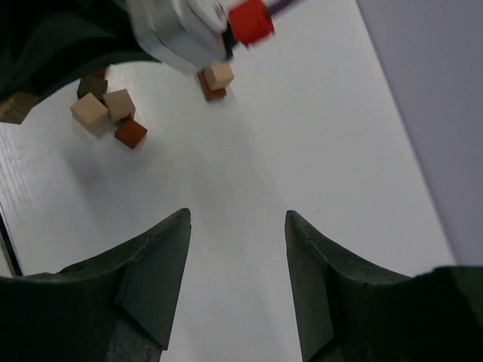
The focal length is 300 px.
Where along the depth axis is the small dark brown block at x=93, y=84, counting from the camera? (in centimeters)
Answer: 36.9 centimeters.
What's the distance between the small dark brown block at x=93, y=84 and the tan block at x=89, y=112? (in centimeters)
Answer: 4.6 centimeters.
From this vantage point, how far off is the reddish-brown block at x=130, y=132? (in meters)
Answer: 0.377 meters.
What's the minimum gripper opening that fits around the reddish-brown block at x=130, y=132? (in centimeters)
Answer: 3.1 centimeters.
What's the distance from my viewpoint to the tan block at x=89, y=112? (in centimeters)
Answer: 34.6 centimeters.
